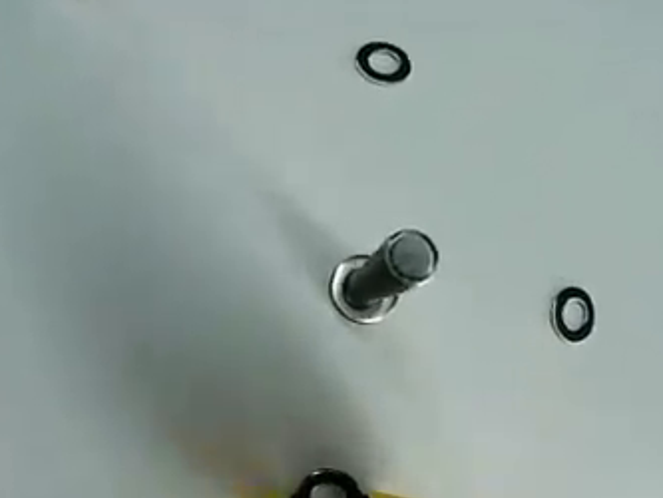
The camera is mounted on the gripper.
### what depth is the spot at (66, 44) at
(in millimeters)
139

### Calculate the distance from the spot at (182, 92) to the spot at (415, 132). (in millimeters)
81

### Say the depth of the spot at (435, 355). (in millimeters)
125

